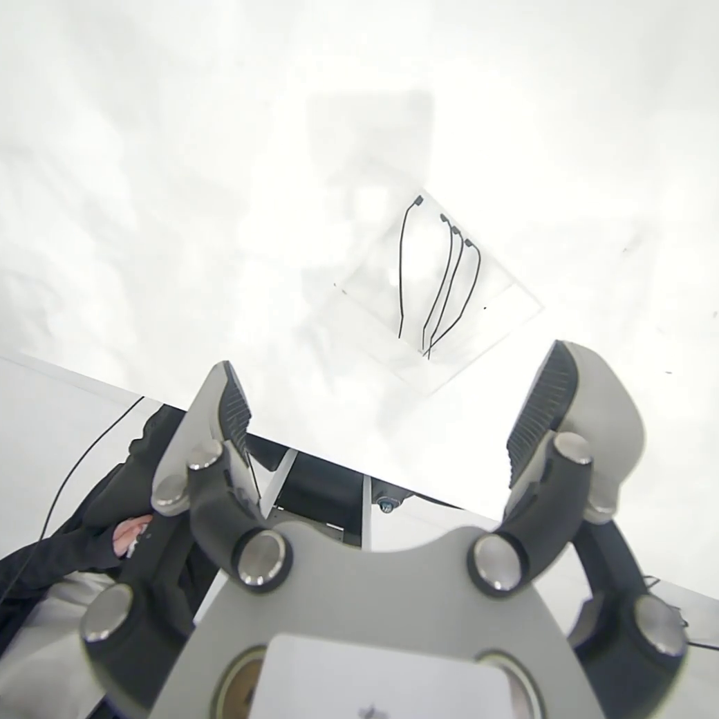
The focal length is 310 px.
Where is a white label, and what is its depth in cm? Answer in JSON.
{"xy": [314, 683], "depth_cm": 4.3}
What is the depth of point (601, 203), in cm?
16.9
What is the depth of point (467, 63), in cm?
14.5
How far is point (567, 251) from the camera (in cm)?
18.4
